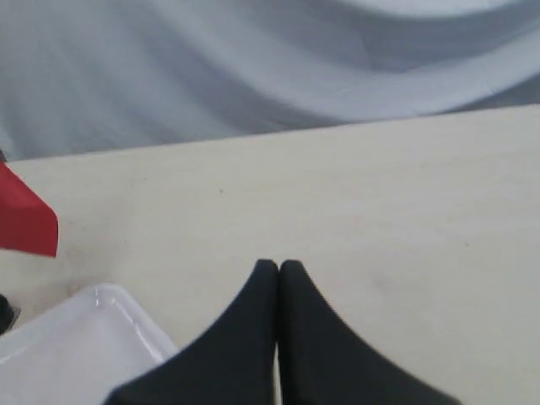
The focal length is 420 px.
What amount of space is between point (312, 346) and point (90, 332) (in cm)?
35.9

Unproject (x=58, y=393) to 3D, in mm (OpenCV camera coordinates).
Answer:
(-163, 147, 333)

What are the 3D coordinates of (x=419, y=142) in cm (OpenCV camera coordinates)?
(22.4, -9.0, 63.0)

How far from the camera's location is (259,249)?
17.93 inches

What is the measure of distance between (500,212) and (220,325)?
1.544 ft

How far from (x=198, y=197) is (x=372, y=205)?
222 mm

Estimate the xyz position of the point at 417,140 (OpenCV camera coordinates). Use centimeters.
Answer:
(22.2, -9.3, 63.4)

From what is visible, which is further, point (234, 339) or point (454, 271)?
point (454, 271)

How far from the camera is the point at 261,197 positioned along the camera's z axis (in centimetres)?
54.1

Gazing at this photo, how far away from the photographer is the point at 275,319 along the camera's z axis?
3.72 inches

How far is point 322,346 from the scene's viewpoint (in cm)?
7.4

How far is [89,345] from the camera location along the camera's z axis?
36.8 cm

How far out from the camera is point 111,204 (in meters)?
0.56

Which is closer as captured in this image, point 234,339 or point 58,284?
point 234,339

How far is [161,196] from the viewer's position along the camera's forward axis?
0.57 metres

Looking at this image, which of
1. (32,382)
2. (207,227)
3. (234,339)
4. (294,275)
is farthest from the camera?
(207,227)

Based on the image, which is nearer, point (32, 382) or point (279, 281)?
point (279, 281)

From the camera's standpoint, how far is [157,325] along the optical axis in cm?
36.6

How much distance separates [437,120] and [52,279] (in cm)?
59.6

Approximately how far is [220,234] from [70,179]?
0.965ft

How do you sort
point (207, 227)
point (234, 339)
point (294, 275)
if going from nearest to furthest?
point (234, 339) < point (294, 275) < point (207, 227)

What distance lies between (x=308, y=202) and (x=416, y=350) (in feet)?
0.74

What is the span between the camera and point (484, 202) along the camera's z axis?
48.7 cm
